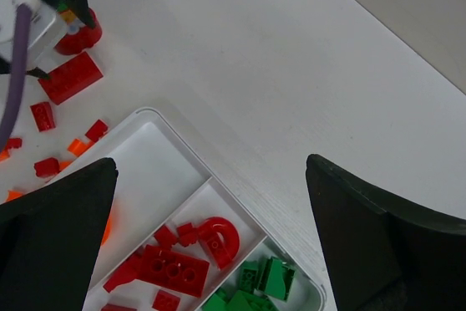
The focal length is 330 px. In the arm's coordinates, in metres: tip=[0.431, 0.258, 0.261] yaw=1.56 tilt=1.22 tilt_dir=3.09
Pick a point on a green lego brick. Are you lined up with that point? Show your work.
Green lego brick: at (214, 308)
Spot straight below the gripper: (195, 208)
Error right in the picture ≈ 0.018 m
Error up in the picture ≈ -0.093 m
Picture right, in the arm's axes = (cos(yaw), sin(yaw)) = (cos(1.56), sin(1.56)) = (0.011, 1.000)
Picture up, in the arm's axes = (-sin(yaw), cos(yaw)) = (-1.000, 0.011)
Move = error right × picture right + error up × picture up = 0.018 × (0.011, 1.000) + (-0.093) × (-1.000, 0.011) = (0.093, 0.017) m
Target = tip + move = (0.431, 0.258) + (0.093, 0.017) = (0.524, 0.275) m
Distance to move = √(0.093² + 0.017²) = 0.095 m
Lined up (within 0.02 m)? 0.095 ≥ 0.02, so no
